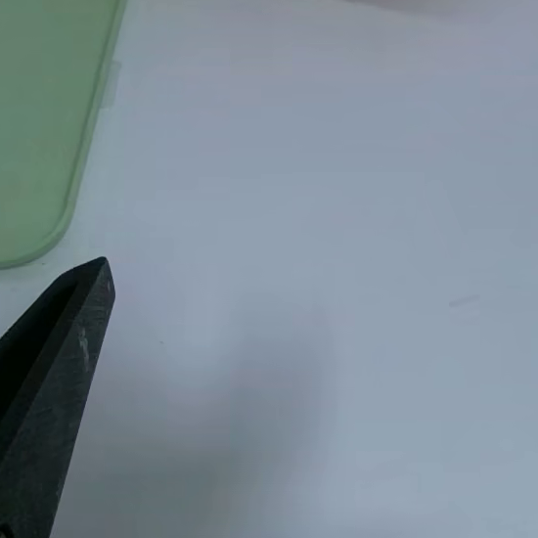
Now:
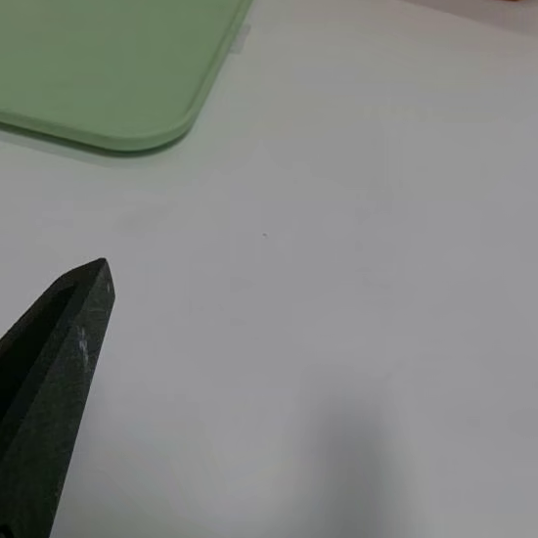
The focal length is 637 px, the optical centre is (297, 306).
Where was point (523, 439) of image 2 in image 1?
[394, 511]
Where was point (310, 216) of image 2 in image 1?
[198, 306]
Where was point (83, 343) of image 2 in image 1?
on the gripper
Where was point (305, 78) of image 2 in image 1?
[184, 125]
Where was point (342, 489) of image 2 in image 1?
out of view
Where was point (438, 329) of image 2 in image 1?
[321, 411]
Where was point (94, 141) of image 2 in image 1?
out of view
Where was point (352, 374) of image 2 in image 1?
[244, 475]
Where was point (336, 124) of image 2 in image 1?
[219, 182]
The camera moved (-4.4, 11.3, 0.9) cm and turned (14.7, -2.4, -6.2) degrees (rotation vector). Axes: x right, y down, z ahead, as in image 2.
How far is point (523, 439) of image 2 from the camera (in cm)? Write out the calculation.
Same point in image 1: (394, 511)
Lens distortion: small
Without the rotation = (394, 511) rotated by (-14.7, 2.4, 6.2) degrees = (401, 727)
Parallax in y = 727 − 439 = 288 px
Pixels from centre = 727 − 306 = 421 px
Depth = (focal length × move down − pixels from centre × move ahead) / parallax = (637 × 11.3 − 421 × 0.9) / 288 = (7198.1 − 378.9) / 288 = 6819.2 / 288 = 23.7 cm
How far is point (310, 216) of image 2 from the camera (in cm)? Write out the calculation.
Same point in image 1: (198, 306)
Lens distortion: small
Without the rotation = (198, 306) rotated by (-14.7, 2.4, 6.2) degrees = (214, 463)
Parallax in y = 463 − 216 = 247 px
Pixels from centre = 463 − 306 = 157 px
Depth = (focal length × move down − pixels from centre × move ahead) / parallax = (637 × 11.3 − 157 × 0.9) / 247 = (7198.1 − 141.3) / 247 = 7056.8 / 247 = 28.6 cm
